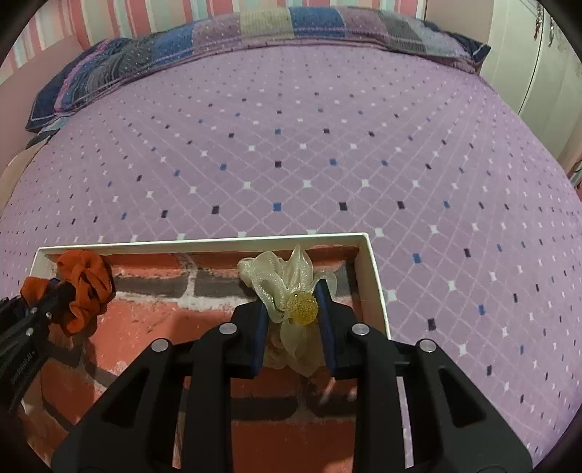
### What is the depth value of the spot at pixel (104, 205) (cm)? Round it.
About 19 centimeters from the camera.

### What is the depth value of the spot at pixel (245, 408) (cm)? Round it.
About 10 centimeters from the camera.

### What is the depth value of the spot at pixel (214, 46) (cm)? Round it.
About 50 centimeters from the camera.

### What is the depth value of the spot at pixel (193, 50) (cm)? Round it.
About 49 centimeters from the camera.

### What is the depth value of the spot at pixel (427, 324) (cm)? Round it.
About 12 centimeters from the camera.

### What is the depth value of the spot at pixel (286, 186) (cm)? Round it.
About 19 centimeters from the camera.

